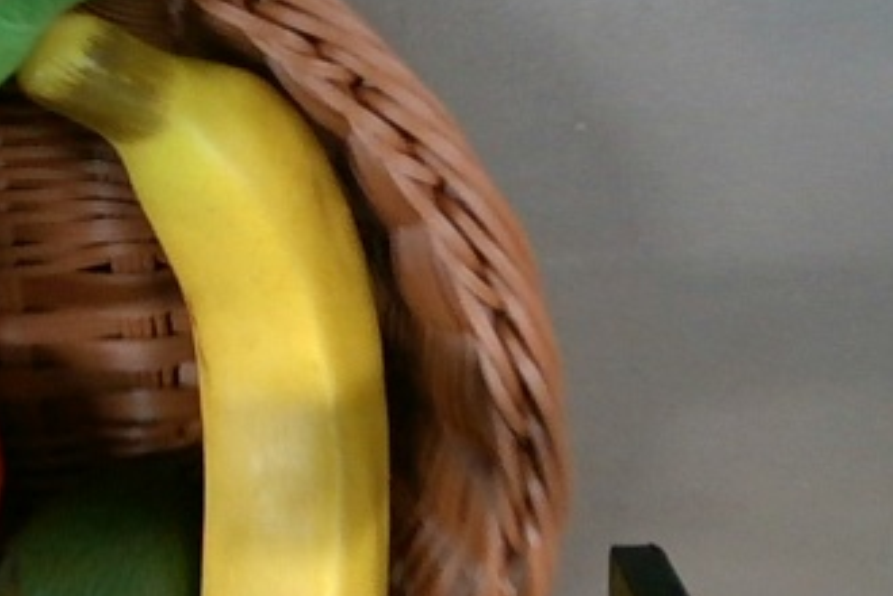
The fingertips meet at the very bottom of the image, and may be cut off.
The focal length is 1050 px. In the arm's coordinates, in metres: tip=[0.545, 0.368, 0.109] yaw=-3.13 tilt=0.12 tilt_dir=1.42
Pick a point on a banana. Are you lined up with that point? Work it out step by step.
Banana: pixel (282, 432)
Where the gripper would land: (333, 434)
Error right in the image ≈ -0.010 m
Error up in the image ≈ 0.000 m
Image right, in the arm's axes = (cos(yaw), sin(yaw)) = (cos(-3.13), sin(-3.13)) = (-1.000, -0.012)
Image up, in the arm's axes = (-sin(yaw), cos(yaw)) = (0.012, -1.000)
Move = error right * image right + error up * image up = -0.010 * (-1.000, -0.012) + 0.000 * (0.012, -1.000) = (0.010, 0.000) m
Target = tip + move = (0.545, 0.368) + (0.010, 0.000) = (0.555, 0.368) m
Distance to move = sqrt(0.010^2 + 0.000^2) = 0.010 m
Lined up (within 0.02 m)? 0.010 < 0.02, so yes
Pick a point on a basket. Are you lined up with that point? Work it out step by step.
Basket: pixel (464, 326)
Where the gripper would land: (333, 434)
Error right in the image ≈ 0.025 m
Error up in the image ≈ 0.023 m
Image right, in the arm's axes = (cos(yaw), sin(yaw)) = (cos(-3.13), sin(-3.13)) = (-1.000, -0.012)
Image up, in the arm's axes = (-sin(yaw), cos(yaw)) = (0.012, -1.000)
Move = error right * image right + error up * image up = 0.025 * (-1.000, -0.012) + 0.023 * (0.012, -1.000) = (-0.025, -0.023) m
Target = tip + move = (0.545, 0.368) + (-0.025, -0.023) = (0.520, 0.345) m
Distance to move = sqrt((-0.025)^2 + (-0.023)^2) = 0.034 m
Lined up (within 0.02 m)? 0.034 >= 0.02, so no
